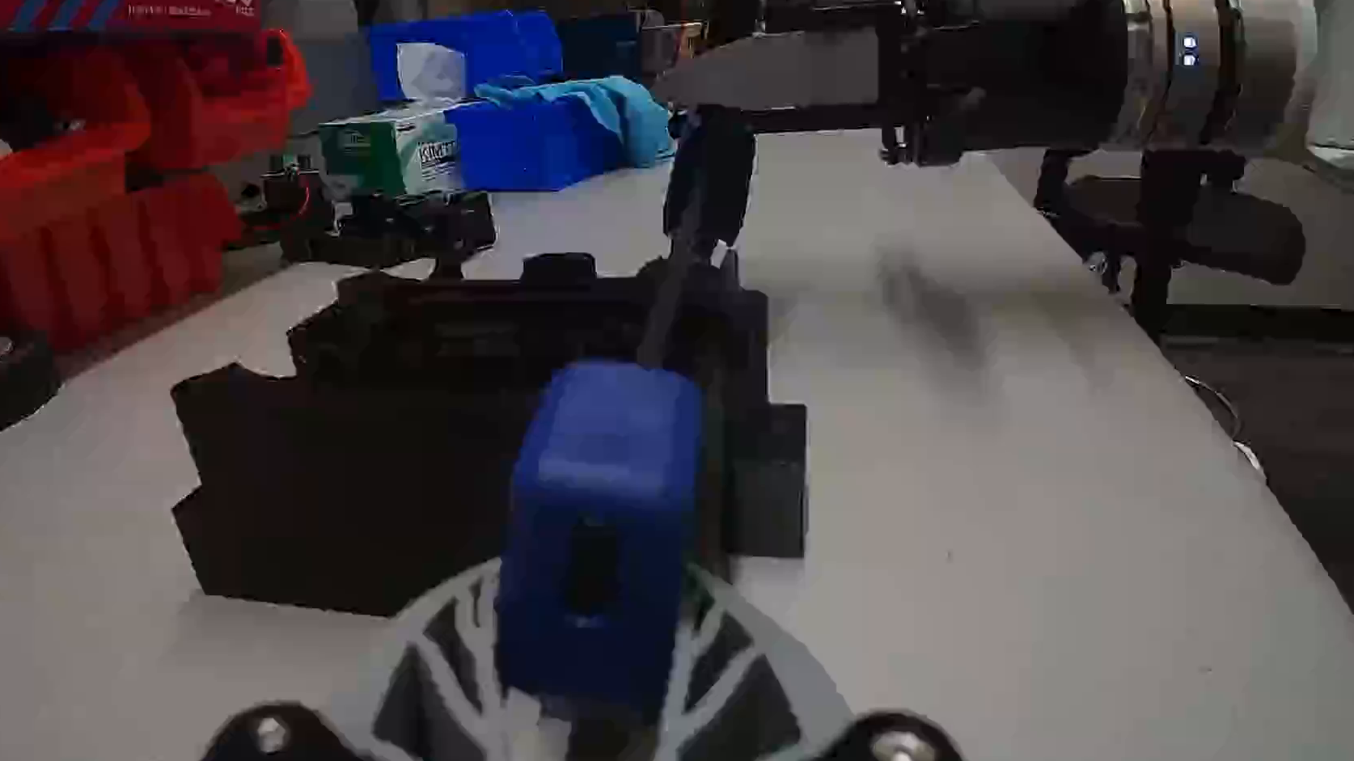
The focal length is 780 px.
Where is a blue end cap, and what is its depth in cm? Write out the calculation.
Location: (608, 460)
Edge pixels: (577, 709), (620, 363)
Apparent size = sqrt((620 - 577)**2 + (709 - 363)**2) = 349 px
Real size ~ 5.0 cm
Distance = focal length * real size / apparent size = 780 * 5.0 / 349 = 11.2 cm
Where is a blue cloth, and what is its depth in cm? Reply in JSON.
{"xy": [629, 115], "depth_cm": 72.3}
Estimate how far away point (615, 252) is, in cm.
46.4
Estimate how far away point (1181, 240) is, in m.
1.24
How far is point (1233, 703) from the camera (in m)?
0.13
